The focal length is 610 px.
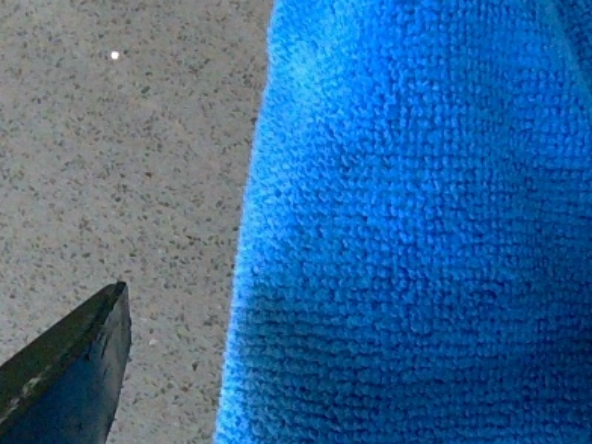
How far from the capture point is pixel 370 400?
9.5cm

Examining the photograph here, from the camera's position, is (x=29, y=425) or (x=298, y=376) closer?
(x=29, y=425)

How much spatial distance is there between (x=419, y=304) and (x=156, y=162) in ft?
0.727

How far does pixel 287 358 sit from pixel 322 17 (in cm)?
6.2

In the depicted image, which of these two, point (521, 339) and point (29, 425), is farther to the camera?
point (521, 339)

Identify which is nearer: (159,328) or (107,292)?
(107,292)

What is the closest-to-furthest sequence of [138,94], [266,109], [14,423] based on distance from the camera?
[14,423] → [266,109] → [138,94]

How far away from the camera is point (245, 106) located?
0.953 feet

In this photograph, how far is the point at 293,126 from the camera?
0.109 m

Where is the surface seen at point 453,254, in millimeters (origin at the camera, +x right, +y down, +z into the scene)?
(25, 5, 96)

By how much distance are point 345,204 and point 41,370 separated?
0.051m

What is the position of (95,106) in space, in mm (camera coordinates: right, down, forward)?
(-102, -59, 306)

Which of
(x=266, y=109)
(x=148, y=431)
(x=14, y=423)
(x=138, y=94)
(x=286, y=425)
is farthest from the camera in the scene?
(x=138, y=94)

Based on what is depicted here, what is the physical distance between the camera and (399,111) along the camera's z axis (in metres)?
0.100

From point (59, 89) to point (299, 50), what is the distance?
0.236 meters

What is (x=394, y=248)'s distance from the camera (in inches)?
3.78

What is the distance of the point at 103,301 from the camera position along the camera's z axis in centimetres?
9.3

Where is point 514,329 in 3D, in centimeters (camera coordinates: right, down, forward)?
(3.5, 1.7, 9.6)

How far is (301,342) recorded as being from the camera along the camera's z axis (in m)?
0.097

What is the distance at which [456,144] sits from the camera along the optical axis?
99 millimetres

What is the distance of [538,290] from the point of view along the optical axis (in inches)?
3.84

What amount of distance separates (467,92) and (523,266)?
0.100ft

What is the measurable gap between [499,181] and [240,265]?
0.154 ft
